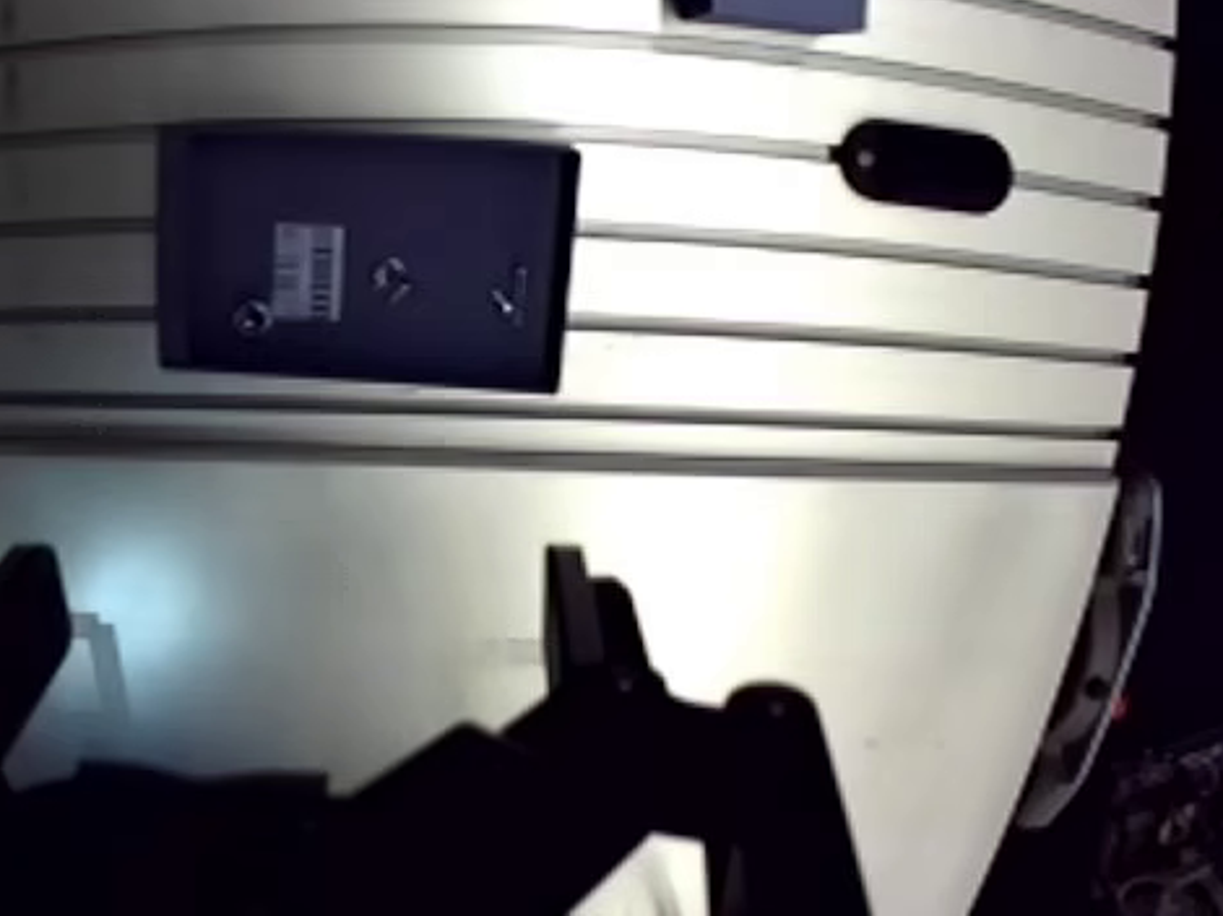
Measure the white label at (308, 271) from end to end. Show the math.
True span: about 5.1 cm
Endpoints: (306, 321), (310, 225)
Span in pixels = sqrt((310 - 306)^2 + (321 - 225)^2) = 96 px
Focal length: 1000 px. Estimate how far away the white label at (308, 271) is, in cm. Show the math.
Depth = focal length * true span / span in pixels = 1000 * 5.1 / 96 = 53.1 cm
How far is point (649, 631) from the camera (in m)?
0.579
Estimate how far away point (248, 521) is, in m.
0.556
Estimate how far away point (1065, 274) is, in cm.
51.3
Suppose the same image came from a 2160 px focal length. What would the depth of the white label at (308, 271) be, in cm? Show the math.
Depth = focal length * true span / span in pixels = 2160 * 5.1 / 96 = 114.8 cm
